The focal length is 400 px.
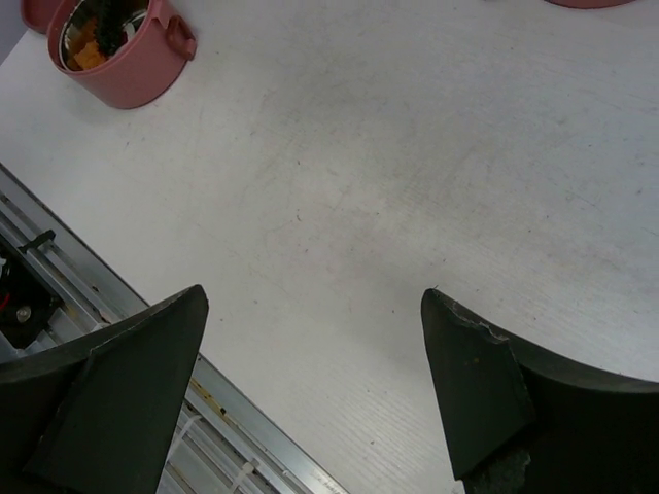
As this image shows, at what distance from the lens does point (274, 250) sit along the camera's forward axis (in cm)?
37.9

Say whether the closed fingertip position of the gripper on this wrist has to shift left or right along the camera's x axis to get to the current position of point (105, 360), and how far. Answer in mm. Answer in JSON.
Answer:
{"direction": "left", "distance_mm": 40}

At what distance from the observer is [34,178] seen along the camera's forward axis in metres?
0.51

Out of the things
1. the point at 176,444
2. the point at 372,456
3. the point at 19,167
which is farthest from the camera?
the point at 19,167

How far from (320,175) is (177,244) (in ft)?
0.54

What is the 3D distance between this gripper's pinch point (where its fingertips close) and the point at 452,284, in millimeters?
203

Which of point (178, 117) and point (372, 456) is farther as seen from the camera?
point (178, 117)

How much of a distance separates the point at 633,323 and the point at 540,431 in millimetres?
277

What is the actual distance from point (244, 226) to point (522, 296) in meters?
0.25

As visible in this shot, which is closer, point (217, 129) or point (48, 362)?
point (48, 362)

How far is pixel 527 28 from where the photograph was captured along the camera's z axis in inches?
14.11

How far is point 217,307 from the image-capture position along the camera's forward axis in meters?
0.38

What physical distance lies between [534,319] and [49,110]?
0.62m

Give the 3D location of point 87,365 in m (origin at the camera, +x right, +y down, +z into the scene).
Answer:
(-0.047, 0.022, 0.077)

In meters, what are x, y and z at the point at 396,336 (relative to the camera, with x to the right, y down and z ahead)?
(0.054, 0.067, 0.326)

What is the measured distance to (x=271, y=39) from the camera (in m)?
0.45

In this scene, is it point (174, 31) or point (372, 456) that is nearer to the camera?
point (372, 456)

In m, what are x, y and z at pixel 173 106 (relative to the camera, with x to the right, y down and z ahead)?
(-0.181, -0.170, 0.465)

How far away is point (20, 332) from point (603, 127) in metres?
0.60

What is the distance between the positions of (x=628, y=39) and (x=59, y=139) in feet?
2.04

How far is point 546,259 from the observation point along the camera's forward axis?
0.31 metres

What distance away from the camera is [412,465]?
0.30m

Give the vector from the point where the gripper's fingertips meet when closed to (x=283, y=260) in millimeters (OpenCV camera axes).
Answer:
(-36, -9, 223)

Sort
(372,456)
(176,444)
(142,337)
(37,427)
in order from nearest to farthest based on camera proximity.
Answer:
(37,427) → (142,337) → (372,456) → (176,444)

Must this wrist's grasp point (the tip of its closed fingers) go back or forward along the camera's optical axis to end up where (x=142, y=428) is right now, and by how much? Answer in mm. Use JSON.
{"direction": "back", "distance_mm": 49}

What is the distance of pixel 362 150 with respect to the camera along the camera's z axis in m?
0.38

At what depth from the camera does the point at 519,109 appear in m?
0.34
